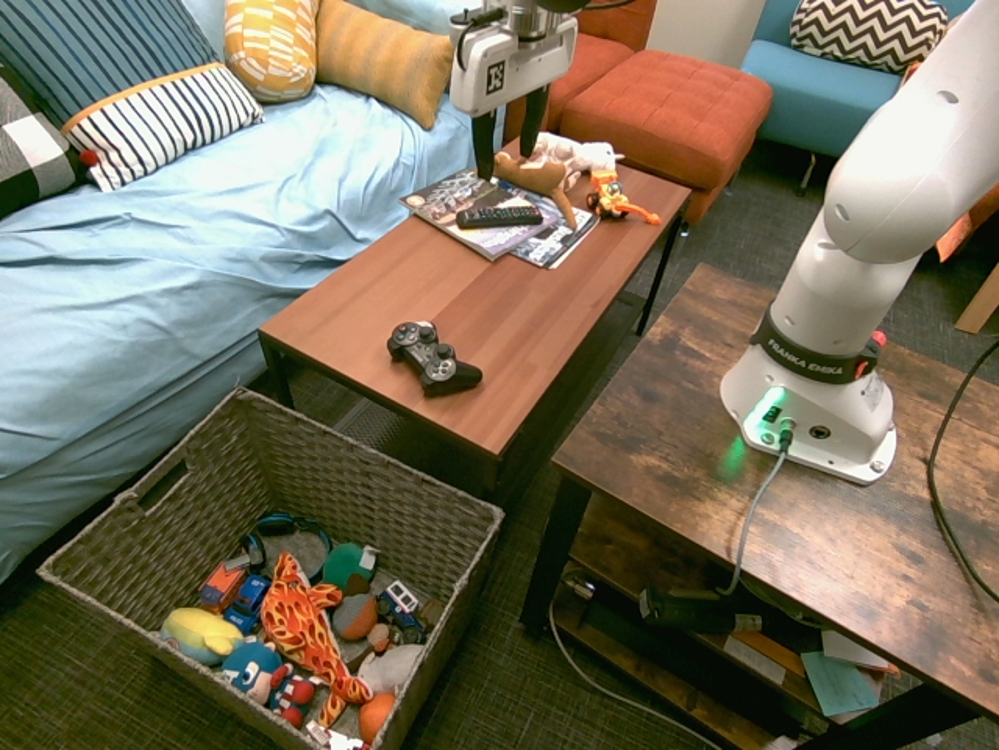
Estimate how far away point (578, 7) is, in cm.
53.0
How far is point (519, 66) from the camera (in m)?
0.686
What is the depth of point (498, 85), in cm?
67.2
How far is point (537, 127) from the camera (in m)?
0.795
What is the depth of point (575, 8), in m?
0.532
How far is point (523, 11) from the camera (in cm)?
63.0
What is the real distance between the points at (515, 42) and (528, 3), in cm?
4.3
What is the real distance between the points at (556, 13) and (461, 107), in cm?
15.3
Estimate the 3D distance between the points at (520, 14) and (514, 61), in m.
0.053
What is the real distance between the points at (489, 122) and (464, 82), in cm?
6.7
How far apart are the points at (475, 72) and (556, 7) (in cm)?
12.5
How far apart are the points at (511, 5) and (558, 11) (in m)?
0.110
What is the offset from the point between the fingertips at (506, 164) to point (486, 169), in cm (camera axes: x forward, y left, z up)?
-4.0, 2.6, -1.9
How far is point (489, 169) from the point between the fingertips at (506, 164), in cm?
5.3
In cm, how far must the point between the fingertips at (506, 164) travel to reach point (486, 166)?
5.3
